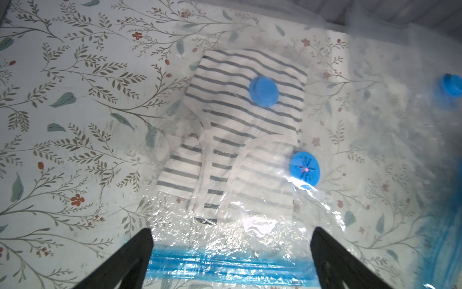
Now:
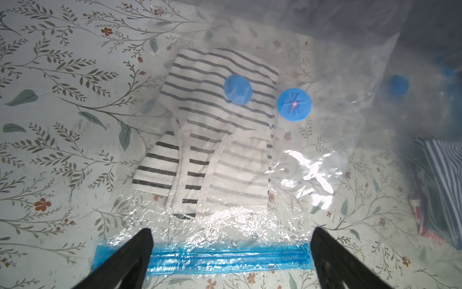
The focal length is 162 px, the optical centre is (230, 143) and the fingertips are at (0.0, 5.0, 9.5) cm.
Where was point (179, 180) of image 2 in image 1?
[202, 183]
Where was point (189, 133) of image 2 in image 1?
[213, 136]
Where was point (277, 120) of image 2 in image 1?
[305, 124]
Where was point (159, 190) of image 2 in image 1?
[182, 193]
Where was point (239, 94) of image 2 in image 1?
[264, 96]
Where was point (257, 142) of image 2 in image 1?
[282, 147]
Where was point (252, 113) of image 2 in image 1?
[277, 116]
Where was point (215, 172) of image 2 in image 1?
[237, 177]
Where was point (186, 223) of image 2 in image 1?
[207, 228]
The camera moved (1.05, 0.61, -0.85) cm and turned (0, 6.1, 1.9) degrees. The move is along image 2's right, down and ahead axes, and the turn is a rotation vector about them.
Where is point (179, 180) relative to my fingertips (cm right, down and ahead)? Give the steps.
In image 1: (202, 183)
Lens distortion: small
With the camera's turn undone = (202, 183) rotated by (0, -6.1, -1.9) degrees = (185, 185)
Disparity in x = 185 − 179 = 6 px, too small to triangulate
Depth ≈ 23.7 cm
Right of the camera ≈ -7.5 cm
Down from the camera ≈ 5.0 cm
From the fingertips = (right, down, depth) − fingertips = (-7.5, 5.0, 23.7) − (0.0, 5.0, 9.5) = (-7.5, 0.0, 14.2) cm
Would the fingertips close on that exact spot? no
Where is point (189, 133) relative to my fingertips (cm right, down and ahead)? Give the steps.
In image 1: (213, 136)
Lens distortion: small
With the camera's turn undone = (213, 136) rotated by (0, -6.1, -1.9) degrees = (195, 137)
Disparity in x = 195 − 189 = 6 px, too small to triangulate
Depth ≈ 25.6 cm
Right of the camera = (x − centre x) × depth ÷ focal length = (189 − 230) × 25.6 ÷ 162 = -6.5 cm
Down from the camera = (y − centre y) × depth ÷ focal length = (133 − 143) × 25.6 ÷ 162 = -1.6 cm
From the fingertips = (right, down, depth) − fingertips = (-6.5, -1.6, 25.6) − (0.0, 5.0, 9.5) = (-6.5, -6.6, 16.1) cm
Would the fingertips close on that exact spot? no
